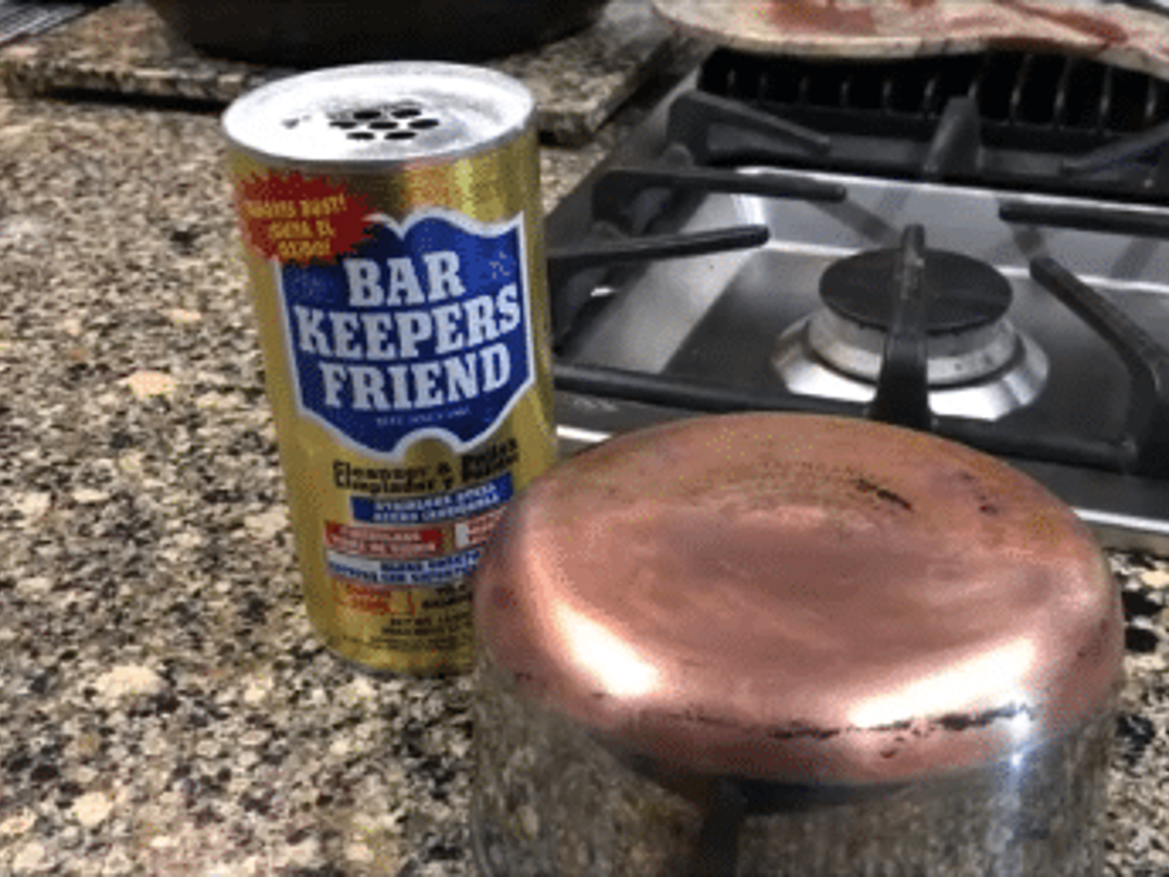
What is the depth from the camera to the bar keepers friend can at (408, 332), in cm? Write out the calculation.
Edges: (366, 64), (458, 673)
Real span across the line of sight ≈ 17.7 cm
Span in pixels = √((458 - 366)² + (673 - 64)²) = 616 px
Focal length ≈ 1490 px
Distance = focal length × real span / span in pixels = 1490 × 17.7 / 616 = 42.8 cm
